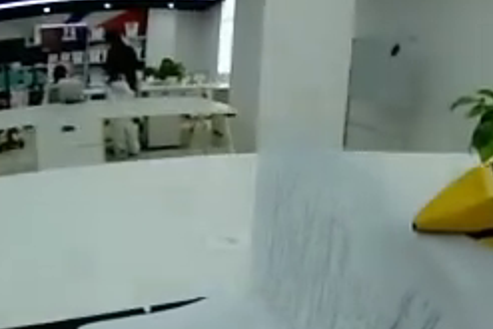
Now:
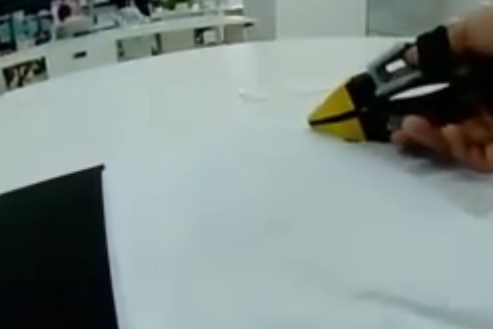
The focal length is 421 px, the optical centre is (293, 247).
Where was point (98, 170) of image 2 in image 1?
[77, 320]
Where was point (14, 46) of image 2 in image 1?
[8, 98]
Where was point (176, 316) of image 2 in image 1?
out of view
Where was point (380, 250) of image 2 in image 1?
out of view
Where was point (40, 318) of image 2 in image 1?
out of view
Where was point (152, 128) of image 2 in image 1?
[122, 275]
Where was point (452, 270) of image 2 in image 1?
out of view
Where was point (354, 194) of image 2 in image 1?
out of view
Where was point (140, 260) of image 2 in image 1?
out of view
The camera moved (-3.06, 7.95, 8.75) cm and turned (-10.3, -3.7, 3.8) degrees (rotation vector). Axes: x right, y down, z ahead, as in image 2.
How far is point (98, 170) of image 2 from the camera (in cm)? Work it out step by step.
In image 1: (77, 320)
Lens distortion: too large to triangulate
Estimated depth ≈ 31.2 cm
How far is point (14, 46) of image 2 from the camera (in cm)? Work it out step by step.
In image 1: (8, 98)
Lens distortion: too large to triangulate
Estimated depth ≈ 408.7 cm
